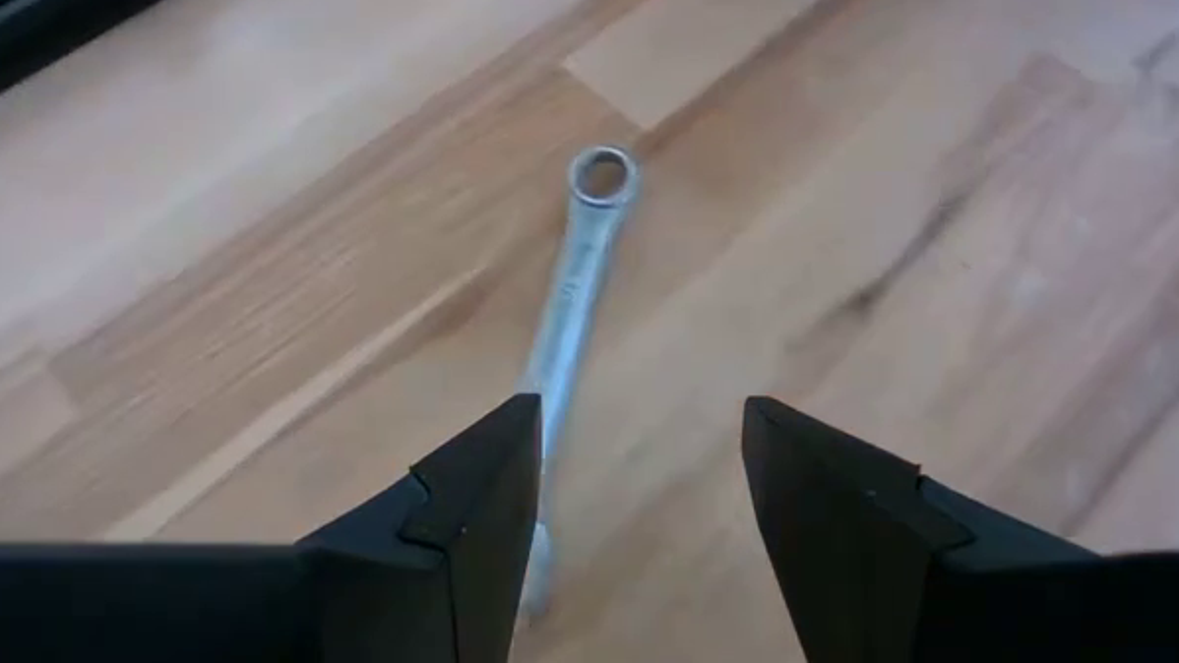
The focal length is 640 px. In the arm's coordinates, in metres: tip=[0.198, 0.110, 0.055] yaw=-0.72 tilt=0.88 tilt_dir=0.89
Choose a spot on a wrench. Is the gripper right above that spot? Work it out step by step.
Wrench: at (597, 211)
Going straight down, the gripper lands at: (637, 494)
Offset right in the image ≈ -0.008 m
Offset up in the image ≈ 0.079 m
Image right, in the arm's axes = (cos(yaw), sin(yaw)) = (cos(-0.72), sin(-0.72)) = (0.752, -0.659)
Image up, in the arm's axes = (-sin(yaw), cos(yaw)) = (0.659, 0.752)
Move = offset right × image right + offset up × image up = -0.008 × (0.752, -0.659) + 0.079 × (0.659, 0.752) = (0.046, 0.065) m
New position = tip + move = (0.198, 0.110) + (0.046, 0.065) = (0.244, 0.175) m
Distance to move = √(0.046² + 0.065²) = 0.080 m
Lined up (within 0.02 m)? 0.080 ≥ 0.02, so no
